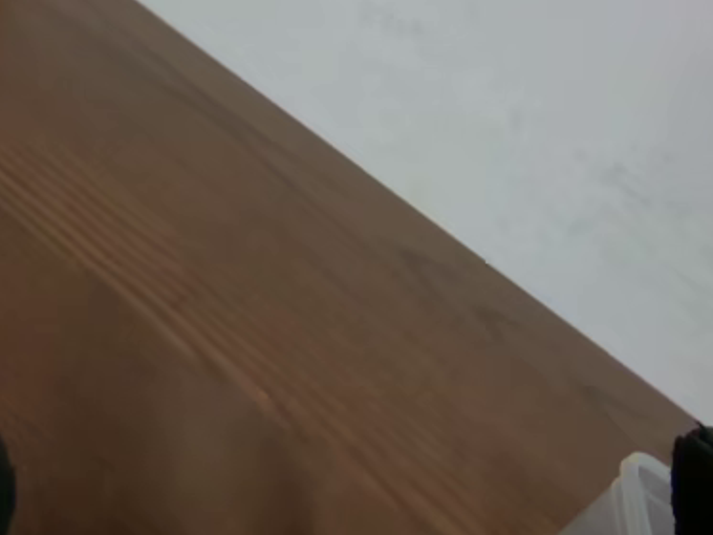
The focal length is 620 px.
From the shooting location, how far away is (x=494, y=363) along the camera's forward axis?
50.0cm

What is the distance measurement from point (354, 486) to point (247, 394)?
7.4 cm

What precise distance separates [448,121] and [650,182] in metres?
0.194

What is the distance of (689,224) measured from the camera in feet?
1.842

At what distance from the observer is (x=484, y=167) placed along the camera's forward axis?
600mm

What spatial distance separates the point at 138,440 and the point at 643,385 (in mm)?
529

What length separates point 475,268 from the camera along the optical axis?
61.5 cm

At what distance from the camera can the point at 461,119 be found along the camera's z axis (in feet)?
1.935

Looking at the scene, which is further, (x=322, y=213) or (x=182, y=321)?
(x=322, y=213)

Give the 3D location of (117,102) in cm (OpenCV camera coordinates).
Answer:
(-18.5, -12.8, 47.8)

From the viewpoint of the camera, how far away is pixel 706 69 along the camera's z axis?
0.509 meters

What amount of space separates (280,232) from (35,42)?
24.1 cm

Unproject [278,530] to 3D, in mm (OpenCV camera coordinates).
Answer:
(-35, 119, 285)

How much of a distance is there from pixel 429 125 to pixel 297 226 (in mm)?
195

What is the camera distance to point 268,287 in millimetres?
411

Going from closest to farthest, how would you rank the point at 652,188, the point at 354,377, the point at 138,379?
the point at 138,379 < the point at 354,377 < the point at 652,188

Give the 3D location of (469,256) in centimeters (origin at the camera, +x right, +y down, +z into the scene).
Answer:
(11.4, -1.1, 62.9)

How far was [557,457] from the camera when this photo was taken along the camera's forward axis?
1.481ft

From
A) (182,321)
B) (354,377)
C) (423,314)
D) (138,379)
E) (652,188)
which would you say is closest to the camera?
(138,379)

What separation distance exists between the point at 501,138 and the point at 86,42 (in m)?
0.379

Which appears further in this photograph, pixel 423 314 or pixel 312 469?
pixel 423 314

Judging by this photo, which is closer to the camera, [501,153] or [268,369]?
[268,369]

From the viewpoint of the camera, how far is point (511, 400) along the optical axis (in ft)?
1.554
